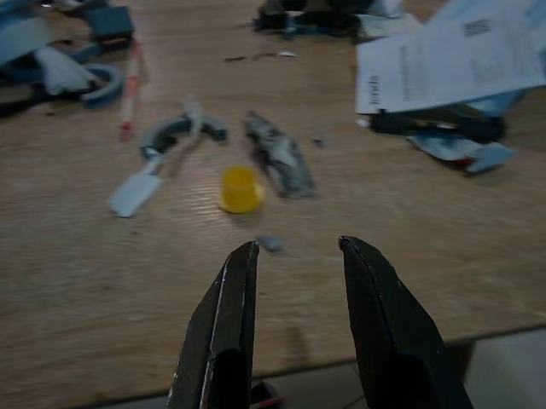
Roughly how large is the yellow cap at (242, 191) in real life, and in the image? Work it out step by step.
Actual size: about 3.0 cm
Edge pixels: (242, 166), (242, 214)
Apparent size = 214 - 166 = 48 px
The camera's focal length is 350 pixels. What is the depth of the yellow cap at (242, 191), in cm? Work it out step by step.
Depth = focal length * actual size / apparent size = 350 * 3.0 / 48 = 21.9 cm
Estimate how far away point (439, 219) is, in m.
0.214
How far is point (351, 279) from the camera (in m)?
0.095
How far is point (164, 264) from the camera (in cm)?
19.4
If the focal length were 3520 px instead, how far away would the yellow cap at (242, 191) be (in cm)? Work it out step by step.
Depth = focal length * actual size / apparent size = 3520 * 3.0 / 48 = 220.0 cm
